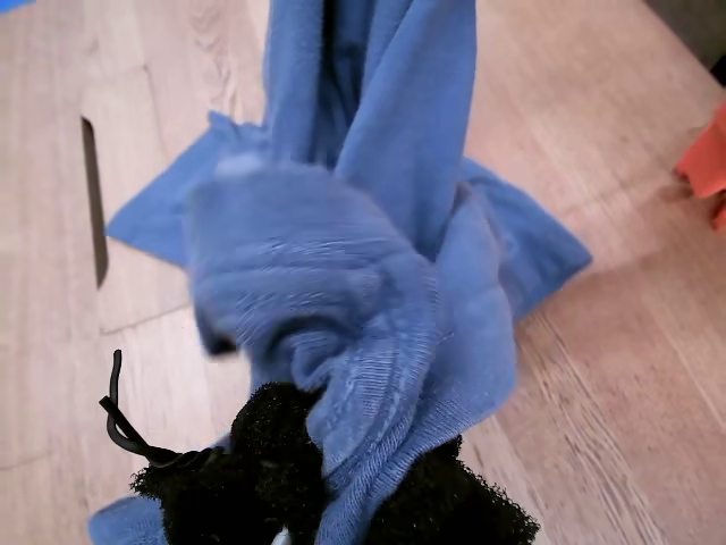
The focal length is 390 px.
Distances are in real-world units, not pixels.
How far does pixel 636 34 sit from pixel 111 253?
1.821 feet

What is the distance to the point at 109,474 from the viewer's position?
29.4 cm

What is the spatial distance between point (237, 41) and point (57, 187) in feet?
0.783

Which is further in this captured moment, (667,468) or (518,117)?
(518,117)

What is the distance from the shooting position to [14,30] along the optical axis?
48.1cm

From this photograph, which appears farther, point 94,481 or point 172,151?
point 172,151

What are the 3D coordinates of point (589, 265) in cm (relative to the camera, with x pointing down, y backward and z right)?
(-0.2, -32.2, 18.1)

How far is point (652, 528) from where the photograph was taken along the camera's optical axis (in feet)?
0.834

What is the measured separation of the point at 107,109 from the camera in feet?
1.373

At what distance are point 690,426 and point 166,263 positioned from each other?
1.393ft

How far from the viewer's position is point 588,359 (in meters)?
0.296

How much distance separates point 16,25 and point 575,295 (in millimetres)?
702

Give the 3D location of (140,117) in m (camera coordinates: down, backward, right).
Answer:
(-0.155, -0.411, -0.232)

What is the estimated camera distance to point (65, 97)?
431 mm

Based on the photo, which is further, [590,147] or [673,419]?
[590,147]

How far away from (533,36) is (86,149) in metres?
0.474

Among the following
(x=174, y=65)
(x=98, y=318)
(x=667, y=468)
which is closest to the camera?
(x=667, y=468)

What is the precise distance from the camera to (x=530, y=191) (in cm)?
35.2

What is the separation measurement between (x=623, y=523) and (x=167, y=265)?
15.49 inches

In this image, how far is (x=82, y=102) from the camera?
16.75 inches

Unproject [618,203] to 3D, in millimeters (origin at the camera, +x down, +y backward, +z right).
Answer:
(-55, -340, 217)

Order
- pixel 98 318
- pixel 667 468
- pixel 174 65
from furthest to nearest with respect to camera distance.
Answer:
pixel 174 65
pixel 98 318
pixel 667 468

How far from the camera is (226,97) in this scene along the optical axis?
1.342 feet
